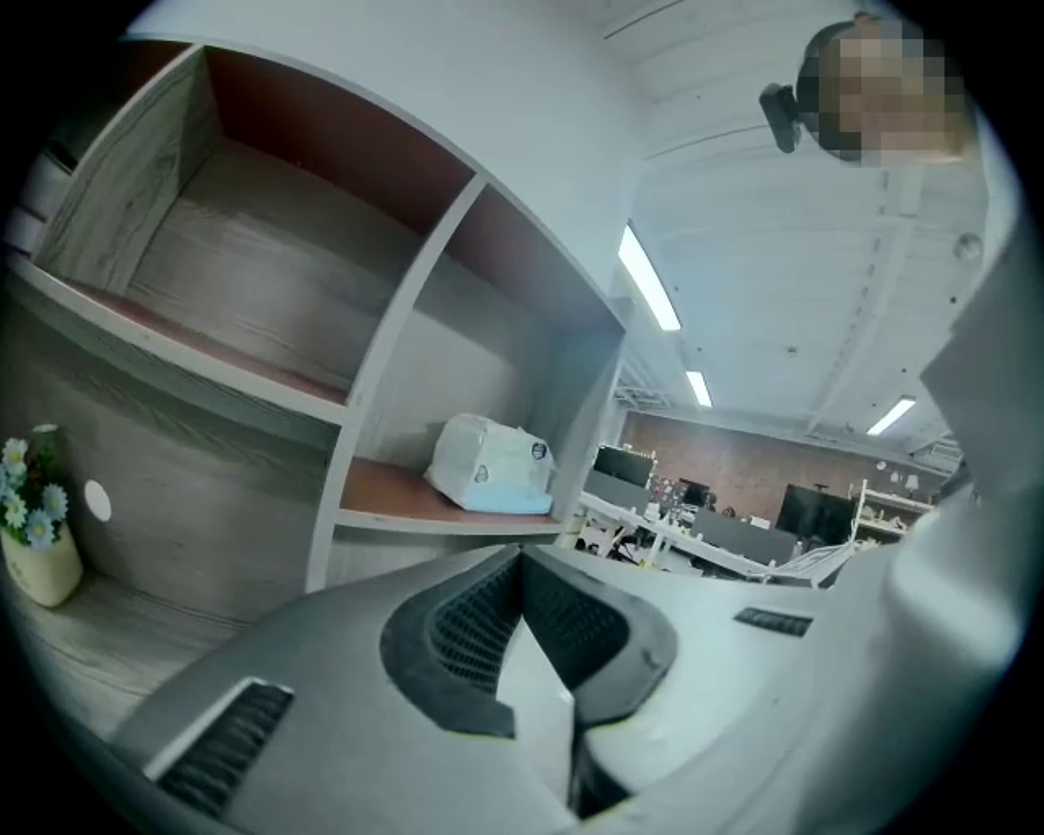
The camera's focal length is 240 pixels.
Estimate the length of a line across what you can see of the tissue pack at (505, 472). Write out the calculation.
Real size ≈ 15.0 cm
Opposite edges: (434, 450), (549, 486)
Size in pixels = √((549 - 434)² + (486 - 450)²) = 121 px
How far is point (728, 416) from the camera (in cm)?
378.3
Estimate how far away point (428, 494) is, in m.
0.232
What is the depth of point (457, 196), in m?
0.150
